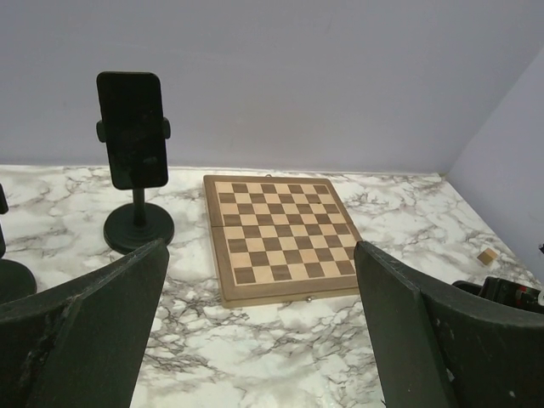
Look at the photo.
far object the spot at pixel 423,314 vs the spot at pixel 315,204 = spot at pixel 315,204
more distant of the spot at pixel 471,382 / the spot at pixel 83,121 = spot at pixel 83,121
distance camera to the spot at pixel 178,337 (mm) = 457
